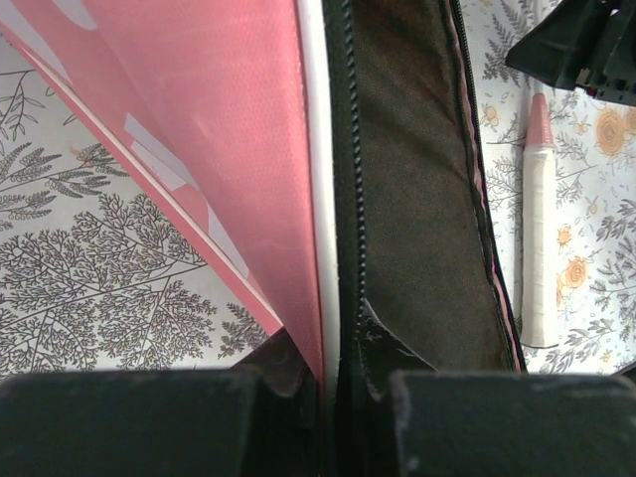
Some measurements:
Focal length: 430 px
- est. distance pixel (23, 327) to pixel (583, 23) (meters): 0.37
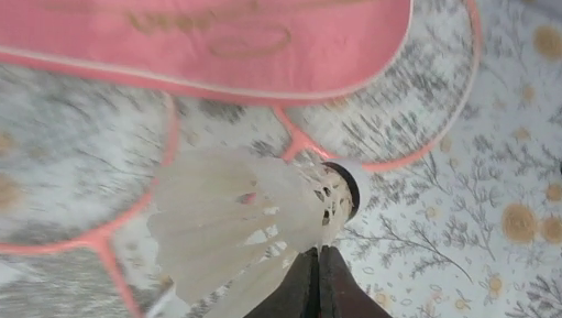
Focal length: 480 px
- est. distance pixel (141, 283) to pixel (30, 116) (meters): 0.16
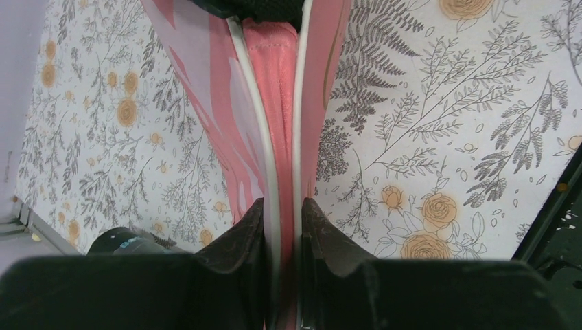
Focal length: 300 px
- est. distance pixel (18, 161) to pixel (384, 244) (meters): 0.65
